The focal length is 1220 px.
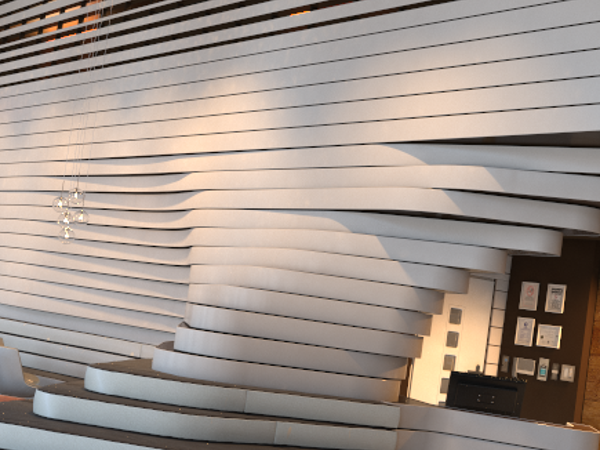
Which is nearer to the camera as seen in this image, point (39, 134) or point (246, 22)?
point (246, 22)

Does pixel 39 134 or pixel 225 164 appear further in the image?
pixel 39 134

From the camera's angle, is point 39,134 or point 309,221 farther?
point 39,134

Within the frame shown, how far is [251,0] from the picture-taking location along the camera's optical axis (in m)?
11.5

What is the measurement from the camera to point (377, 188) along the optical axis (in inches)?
371

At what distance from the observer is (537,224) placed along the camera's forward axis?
29.4ft

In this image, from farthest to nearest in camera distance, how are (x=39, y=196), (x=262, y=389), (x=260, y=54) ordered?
(x=39, y=196)
(x=260, y=54)
(x=262, y=389)

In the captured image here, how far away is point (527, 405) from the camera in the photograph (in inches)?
468

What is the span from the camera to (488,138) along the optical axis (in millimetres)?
8842

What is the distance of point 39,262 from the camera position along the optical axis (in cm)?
1446

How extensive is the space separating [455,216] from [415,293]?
67 cm

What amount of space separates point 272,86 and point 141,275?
3.32 meters

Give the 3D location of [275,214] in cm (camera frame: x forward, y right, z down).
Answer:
(1055, -22, -9)

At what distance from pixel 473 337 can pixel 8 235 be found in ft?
20.3

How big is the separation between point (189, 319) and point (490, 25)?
3.15 m

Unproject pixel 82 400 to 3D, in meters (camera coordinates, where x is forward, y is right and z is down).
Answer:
(7.85, -1.42, 1.15)

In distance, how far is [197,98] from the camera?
1194cm

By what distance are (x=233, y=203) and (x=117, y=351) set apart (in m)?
3.37

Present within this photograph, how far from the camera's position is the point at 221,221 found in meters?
11.2

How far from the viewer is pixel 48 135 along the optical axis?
47.7ft

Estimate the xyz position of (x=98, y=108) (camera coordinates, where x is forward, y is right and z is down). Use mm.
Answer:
(13585, -2268, -1318)

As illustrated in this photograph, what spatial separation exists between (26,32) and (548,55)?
368 inches

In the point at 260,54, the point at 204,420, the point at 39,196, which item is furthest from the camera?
the point at 39,196
